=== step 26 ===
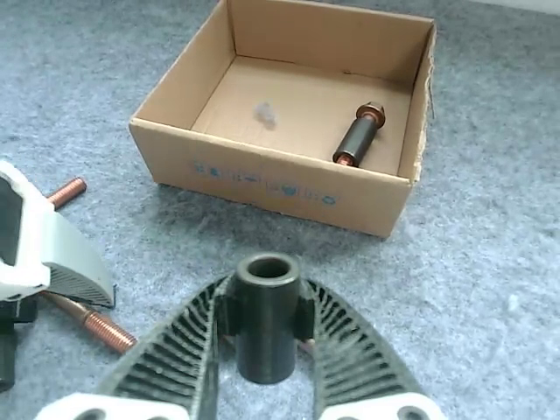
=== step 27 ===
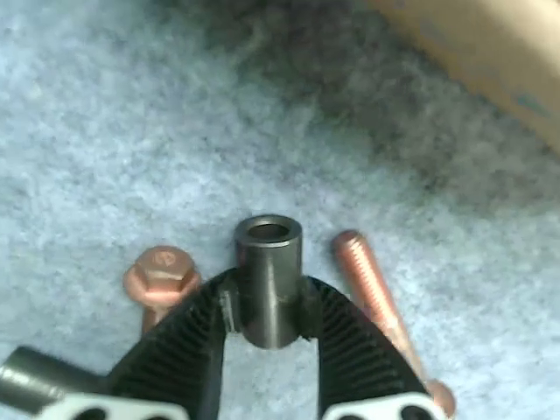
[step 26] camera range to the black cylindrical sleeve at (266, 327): 10.7 centimeters.
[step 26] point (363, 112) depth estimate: 26.9 centimeters.
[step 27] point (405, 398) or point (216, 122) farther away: Point (216, 122).
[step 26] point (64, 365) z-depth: 19.4 centimeters.
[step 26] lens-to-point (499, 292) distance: 21.2 centimeters.
